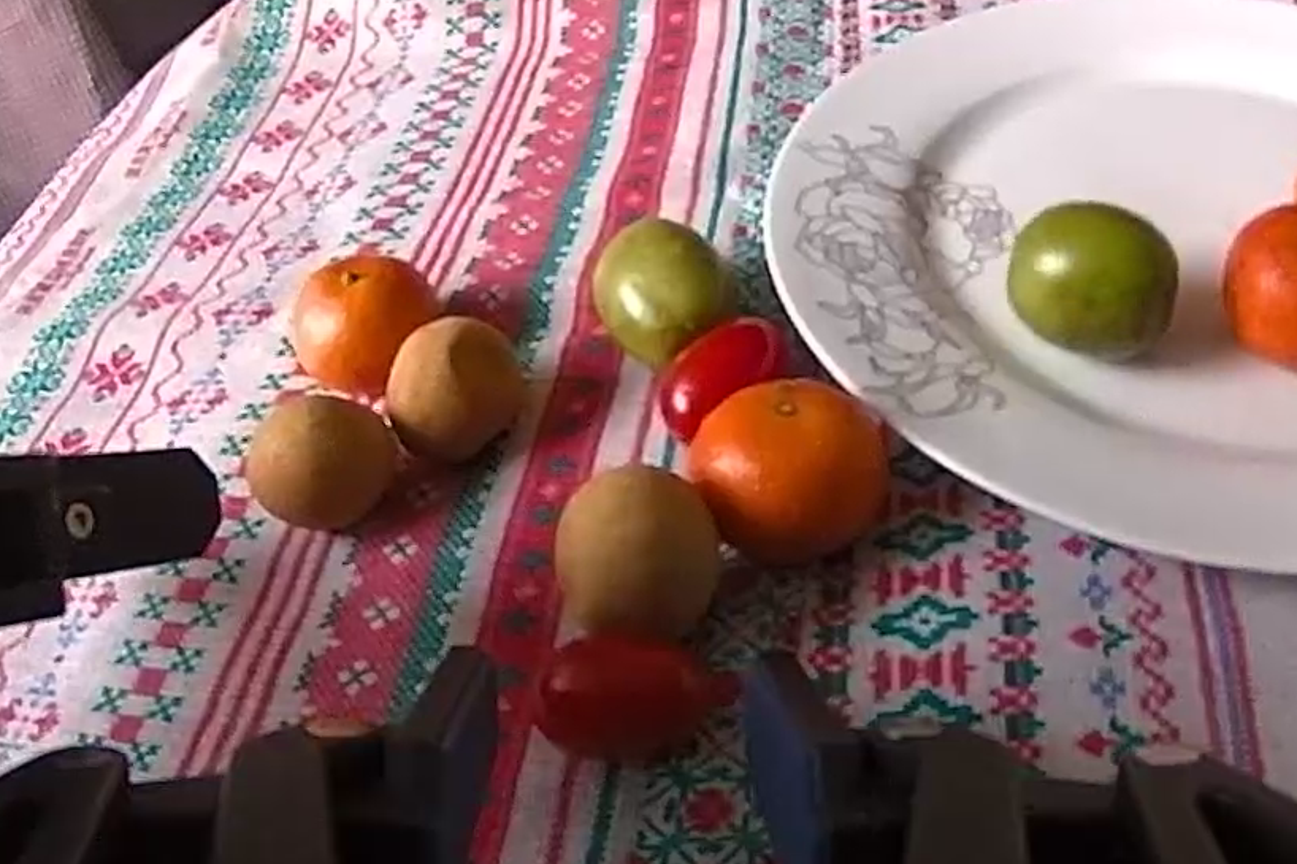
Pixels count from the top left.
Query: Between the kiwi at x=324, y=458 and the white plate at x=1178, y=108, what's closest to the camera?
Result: That's the kiwi.
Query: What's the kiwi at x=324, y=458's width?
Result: It measures about 27mm.
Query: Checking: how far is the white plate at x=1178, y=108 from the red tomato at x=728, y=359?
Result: It's about 151mm.
